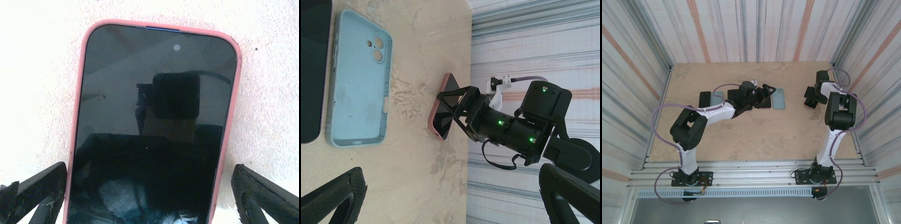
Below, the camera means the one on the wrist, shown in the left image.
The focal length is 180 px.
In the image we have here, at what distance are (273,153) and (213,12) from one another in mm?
78

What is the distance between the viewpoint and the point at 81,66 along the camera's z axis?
8.7 cm

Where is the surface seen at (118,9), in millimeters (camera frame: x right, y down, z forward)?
(-15, -52, 93)

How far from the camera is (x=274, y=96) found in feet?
0.30

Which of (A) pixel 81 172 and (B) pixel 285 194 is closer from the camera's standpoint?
(B) pixel 285 194

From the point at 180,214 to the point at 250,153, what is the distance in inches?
1.87

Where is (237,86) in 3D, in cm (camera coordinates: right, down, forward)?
(4.0, -1.1, 8.4)

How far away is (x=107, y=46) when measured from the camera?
8.5 centimetres

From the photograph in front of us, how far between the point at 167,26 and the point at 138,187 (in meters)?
0.08

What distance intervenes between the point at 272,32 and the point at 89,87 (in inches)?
3.68

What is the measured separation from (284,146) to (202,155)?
0.05 metres

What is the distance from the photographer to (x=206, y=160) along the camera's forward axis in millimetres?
85

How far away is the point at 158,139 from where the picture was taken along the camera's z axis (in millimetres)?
86

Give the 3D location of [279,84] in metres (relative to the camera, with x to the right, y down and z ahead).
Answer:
(0.066, -0.013, 0.092)

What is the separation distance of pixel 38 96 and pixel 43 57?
21mm

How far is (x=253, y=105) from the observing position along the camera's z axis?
93 mm

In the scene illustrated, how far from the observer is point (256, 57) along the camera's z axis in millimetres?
91

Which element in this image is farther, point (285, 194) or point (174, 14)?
point (174, 14)

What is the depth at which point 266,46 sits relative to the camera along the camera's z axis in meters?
0.09

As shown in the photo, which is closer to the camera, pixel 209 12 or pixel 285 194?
pixel 285 194

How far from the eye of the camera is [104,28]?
0.277 feet
